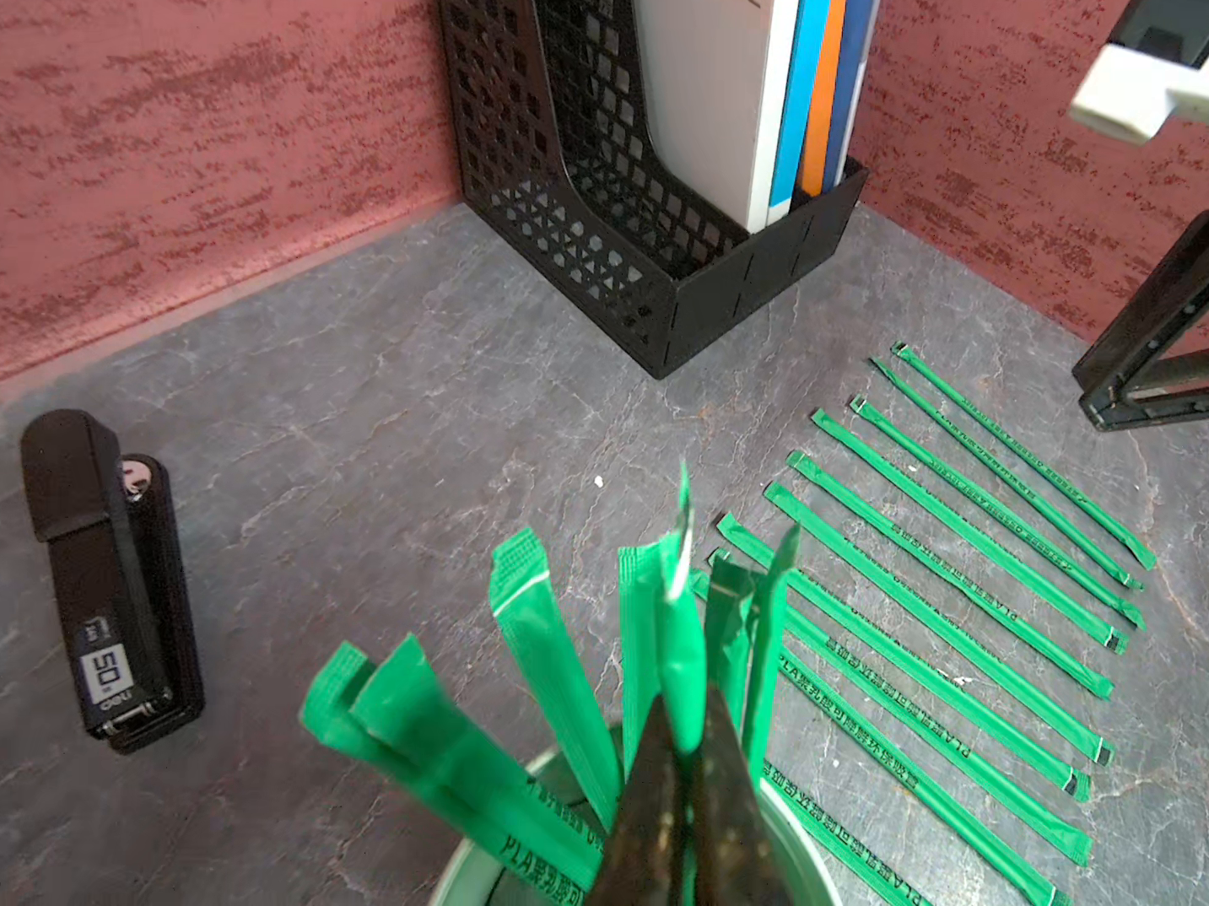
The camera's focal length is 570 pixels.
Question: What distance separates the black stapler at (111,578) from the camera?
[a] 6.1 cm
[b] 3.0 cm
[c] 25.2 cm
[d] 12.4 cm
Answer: c

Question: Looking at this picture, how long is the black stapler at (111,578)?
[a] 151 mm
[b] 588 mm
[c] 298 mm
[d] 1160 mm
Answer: a

